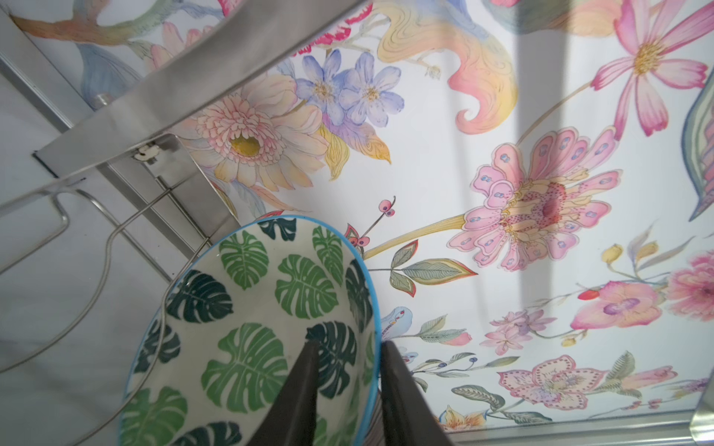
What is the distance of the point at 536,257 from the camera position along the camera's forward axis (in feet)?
0.90

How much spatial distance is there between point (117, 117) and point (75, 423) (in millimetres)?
138

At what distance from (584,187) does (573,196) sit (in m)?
0.01

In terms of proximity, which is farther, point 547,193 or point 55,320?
point 547,193

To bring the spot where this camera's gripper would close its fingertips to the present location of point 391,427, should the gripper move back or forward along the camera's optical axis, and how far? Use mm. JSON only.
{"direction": "back", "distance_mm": 18}

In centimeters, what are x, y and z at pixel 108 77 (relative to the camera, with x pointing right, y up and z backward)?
(-17.2, 9.0, -17.9)

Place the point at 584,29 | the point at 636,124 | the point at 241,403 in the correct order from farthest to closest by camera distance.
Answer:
the point at 636,124, the point at 584,29, the point at 241,403

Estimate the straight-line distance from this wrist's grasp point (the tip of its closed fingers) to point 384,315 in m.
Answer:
0.27

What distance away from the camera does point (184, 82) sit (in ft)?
0.35

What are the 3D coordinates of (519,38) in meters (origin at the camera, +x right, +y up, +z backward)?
(0.116, 0.110, -0.168)

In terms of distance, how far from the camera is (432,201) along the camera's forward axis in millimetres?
240

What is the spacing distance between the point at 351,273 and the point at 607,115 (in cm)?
23.5

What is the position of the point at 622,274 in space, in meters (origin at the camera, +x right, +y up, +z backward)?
(0.307, -0.066, -0.278)

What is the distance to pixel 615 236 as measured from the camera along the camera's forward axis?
9.92 inches

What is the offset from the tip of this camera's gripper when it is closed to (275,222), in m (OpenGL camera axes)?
(-0.037, 0.045, -0.036)

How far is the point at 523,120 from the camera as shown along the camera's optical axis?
0.20 m

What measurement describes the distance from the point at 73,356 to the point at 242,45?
162 millimetres

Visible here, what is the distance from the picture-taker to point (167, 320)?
0.13 meters

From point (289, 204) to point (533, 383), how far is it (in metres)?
0.48

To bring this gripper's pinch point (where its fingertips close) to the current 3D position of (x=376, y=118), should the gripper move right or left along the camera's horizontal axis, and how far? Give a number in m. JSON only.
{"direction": "right", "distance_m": 0.024}

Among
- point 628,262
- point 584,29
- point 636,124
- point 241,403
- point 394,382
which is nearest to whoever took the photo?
point 394,382

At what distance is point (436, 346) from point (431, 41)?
37.3 cm

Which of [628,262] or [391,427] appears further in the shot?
[628,262]

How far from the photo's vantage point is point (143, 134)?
0.399 feet

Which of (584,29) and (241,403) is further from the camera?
(584,29)

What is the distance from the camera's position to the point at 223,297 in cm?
14.1

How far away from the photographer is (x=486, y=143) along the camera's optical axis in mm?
208
